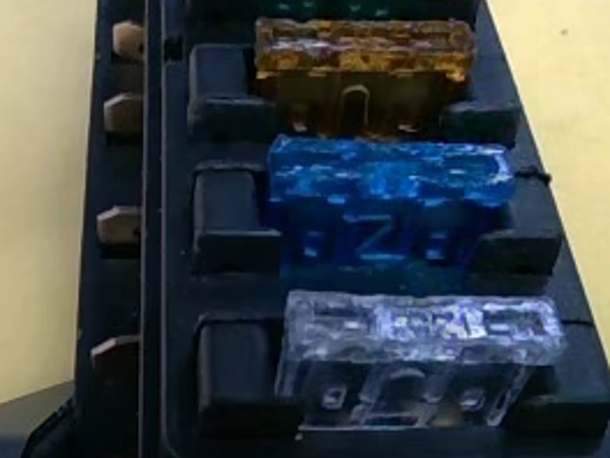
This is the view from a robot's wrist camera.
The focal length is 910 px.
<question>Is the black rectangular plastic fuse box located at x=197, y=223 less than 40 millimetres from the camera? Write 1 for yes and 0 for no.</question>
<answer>0</answer>
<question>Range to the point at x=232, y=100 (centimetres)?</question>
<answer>9.2 centimetres</answer>
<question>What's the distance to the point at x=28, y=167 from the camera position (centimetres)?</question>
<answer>12.6 centimetres</answer>
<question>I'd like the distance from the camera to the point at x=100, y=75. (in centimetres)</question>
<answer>11.8 centimetres</answer>
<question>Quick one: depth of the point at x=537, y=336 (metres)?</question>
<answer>0.069 metres</answer>
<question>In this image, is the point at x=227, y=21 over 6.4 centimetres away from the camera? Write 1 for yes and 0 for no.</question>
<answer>1</answer>
